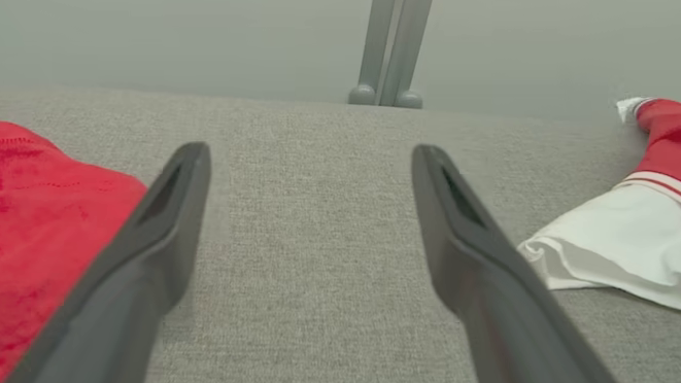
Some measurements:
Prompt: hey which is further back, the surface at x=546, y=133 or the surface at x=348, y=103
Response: The surface at x=348, y=103

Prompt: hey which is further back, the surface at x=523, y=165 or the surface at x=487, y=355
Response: The surface at x=523, y=165

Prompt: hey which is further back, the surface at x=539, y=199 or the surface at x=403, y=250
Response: The surface at x=539, y=199

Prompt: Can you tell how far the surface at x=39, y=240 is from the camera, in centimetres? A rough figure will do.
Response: 18 centimeters

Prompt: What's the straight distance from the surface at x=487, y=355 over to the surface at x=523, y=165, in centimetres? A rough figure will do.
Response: 32 centimeters

